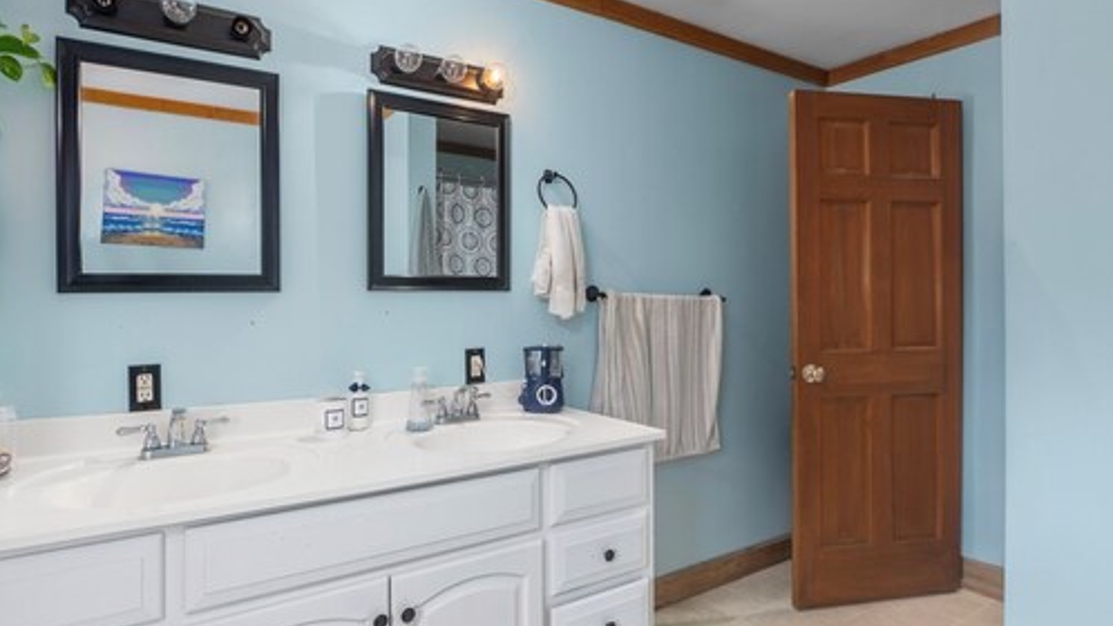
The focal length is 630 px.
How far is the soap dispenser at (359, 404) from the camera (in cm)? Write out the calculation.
Edge pixels: (358, 371), (360, 430)
Physical size ~ 17.0 cm
Size in the image = sqrt((360 - 358)**2 + (430 - 371)**2) = 59 px
Depth = focal length * physical size / size in the image = 630 * 17.0 / 59 = 181.5 cm
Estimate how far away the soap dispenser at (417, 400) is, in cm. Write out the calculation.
Edge pixels: (419, 367), (419, 432)
Physical size ~ 19.4 cm
Size in the image = 432 - 367 = 65 px
Depth = focal length * physical size / size in the image = 630 * 19.4 / 65 = 188.0 cm
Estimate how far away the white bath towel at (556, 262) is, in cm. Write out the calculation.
Edge pixels: (559, 204), (559, 318)
Physical size ~ 38.9 cm
Size in the image = 318 - 204 = 114 px
Depth = focal length * physical size / size in the image = 630 * 38.9 / 114 = 215.0 cm
